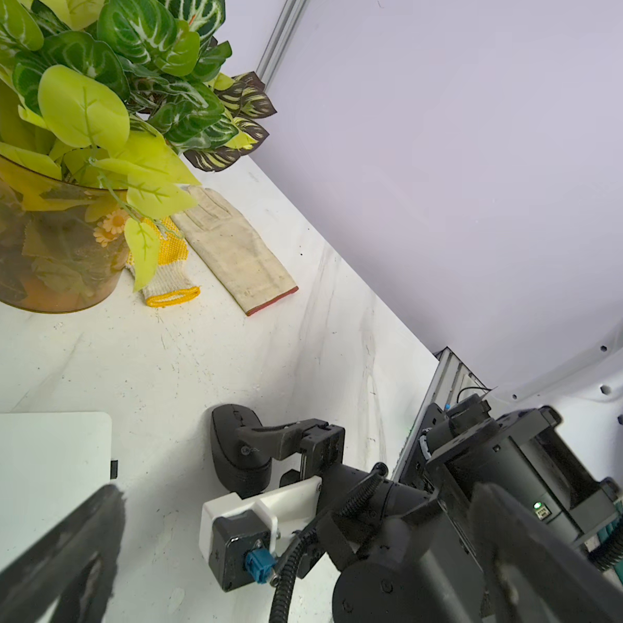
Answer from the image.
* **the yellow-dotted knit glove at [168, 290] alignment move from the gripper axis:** left by 177 millimeters, down by 101 millimeters
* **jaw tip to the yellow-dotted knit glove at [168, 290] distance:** 410 millimeters
